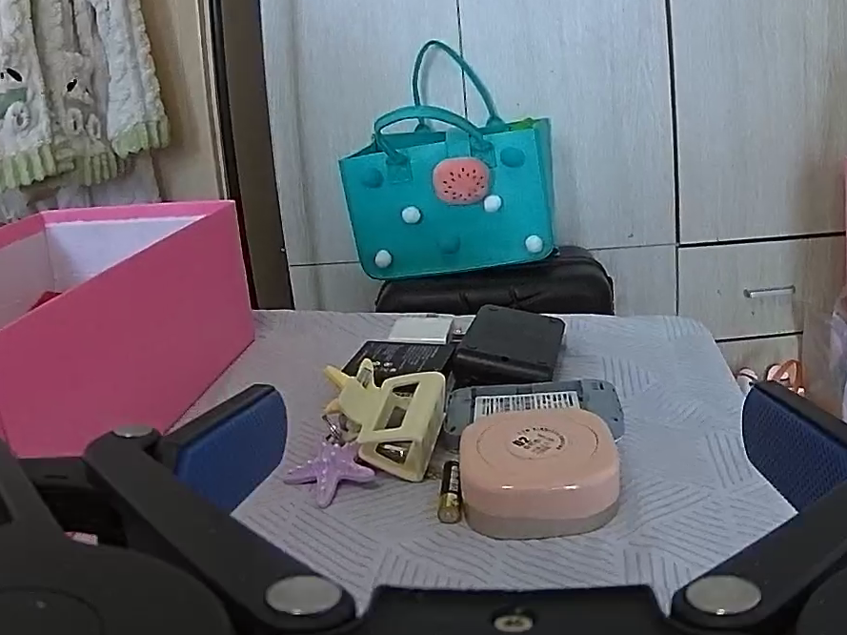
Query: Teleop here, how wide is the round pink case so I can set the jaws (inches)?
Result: 2.7
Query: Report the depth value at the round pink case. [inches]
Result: 11.6
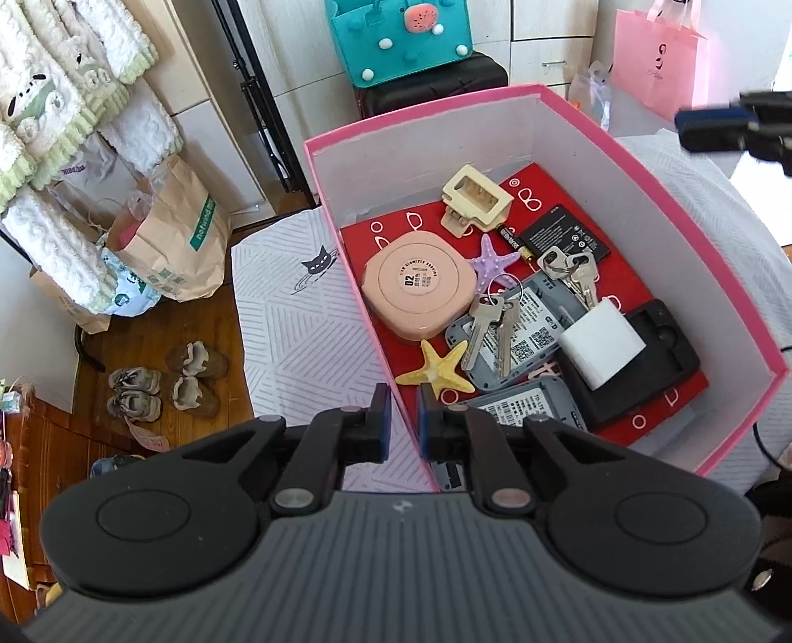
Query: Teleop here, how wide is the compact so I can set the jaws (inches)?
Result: 2.9
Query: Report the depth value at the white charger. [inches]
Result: 7.7
